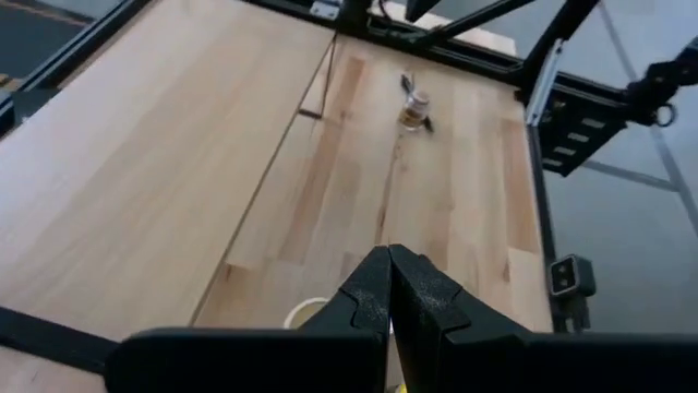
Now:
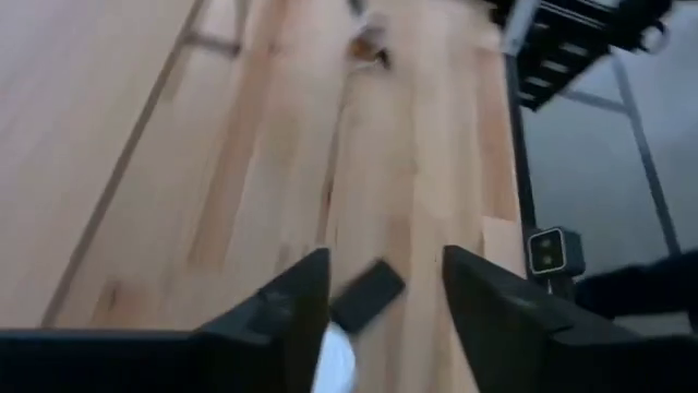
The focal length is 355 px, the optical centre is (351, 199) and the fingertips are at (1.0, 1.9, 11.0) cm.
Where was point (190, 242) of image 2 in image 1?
[281, 244]
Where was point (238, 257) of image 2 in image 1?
[314, 257]
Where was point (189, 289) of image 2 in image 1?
[279, 276]
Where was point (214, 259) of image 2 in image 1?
[297, 257]
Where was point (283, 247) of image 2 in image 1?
[346, 254]
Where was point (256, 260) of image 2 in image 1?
[327, 261]
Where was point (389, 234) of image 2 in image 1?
[429, 251]
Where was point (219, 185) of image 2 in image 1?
[303, 207]
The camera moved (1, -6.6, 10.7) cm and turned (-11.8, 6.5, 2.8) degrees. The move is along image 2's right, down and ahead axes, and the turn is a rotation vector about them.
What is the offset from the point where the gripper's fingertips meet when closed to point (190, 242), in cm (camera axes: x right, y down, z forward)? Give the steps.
In image 1: (281, 244)
Lens distortion: small
Corrected for the turn = (281, 244) rotated by (11.8, -6.5, -2.8) degrees = (239, 175)
Parallax in y = 175 - 242 = -67 px
Pixels from centre = 175 - 199 = -24 px
Depth = (focal length · move down - pixels from centre · move ahead) / parallax = (355 · (-6.6) - (-24) · 10.7) / (-67) = (-2343 - (-256.8)) / (-67) = -2086.2 / (-67) = 31.1 cm
Right of the camera = (x - centre x) · depth / focal length = (190 - 351) · 31.1 / 355 = -14.1 cm
Down from the camera = (y - centre y) · depth / focal length = (242 - 199) · 31.1 / 355 = 3.8 cm
From the fingertips = (right, down, depth) - fingertips = (-14.1, 3.8, 31.1) - (1.0, 1.9, 11.0) = (-15.1, 1.9, 20.1) cm
Between the fingers? no
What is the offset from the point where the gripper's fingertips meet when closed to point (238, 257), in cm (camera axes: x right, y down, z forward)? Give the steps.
In image 1: (314, 257)
Lens distortion: small
Corrected for the turn = (314, 257) rotated by (11.8, -6.5, -2.8) degrees = (274, 186)
Parallax in y = 186 - 257 = -71 px
Pixels from centre = 186 - 199 = -13 px
Depth = (focal length · move down - pixels from centre · move ahead) / parallax = (355 · (-6.6) - (-13) · 10.7) / (-71) = (-2343 - (-139.1)) / (-71) = -2203.9 / (-71) = 31.0 cm
Right of the camera = (x - centre x) · depth / focal length = (238 - 351) · 31.0 / 355 = -9.9 cm
Down from the camera = (y - centre y) · depth / focal length = (257 - 199) · 31.0 / 355 = 5.1 cm
From the fingertips = (right, down, depth) - fingertips = (-9.9, 5.1, 31.0) - (1.0, 1.9, 11.0) = (-10.9, 3.2, 20.0) cm
Between the fingers? no
